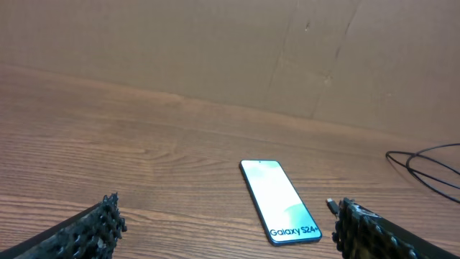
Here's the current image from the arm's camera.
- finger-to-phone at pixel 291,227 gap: 24.1 centimetres.
